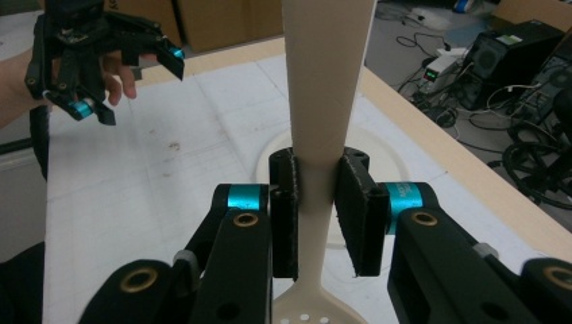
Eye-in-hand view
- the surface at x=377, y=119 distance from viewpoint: 492 mm.
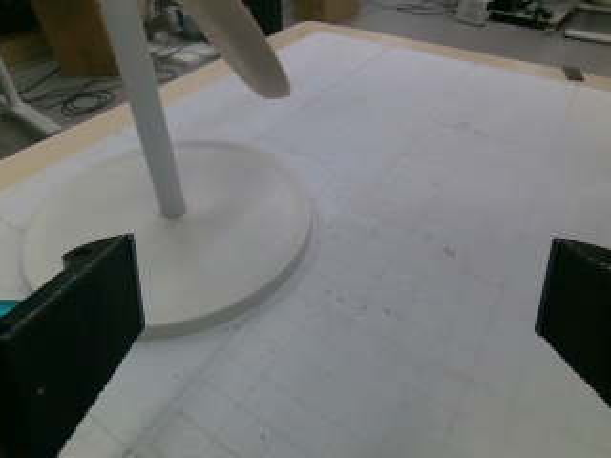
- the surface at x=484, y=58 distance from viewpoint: 599 mm.
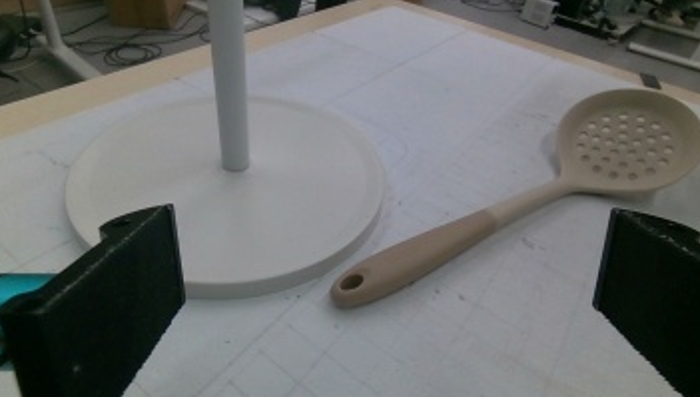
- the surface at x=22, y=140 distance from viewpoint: 317 mm.
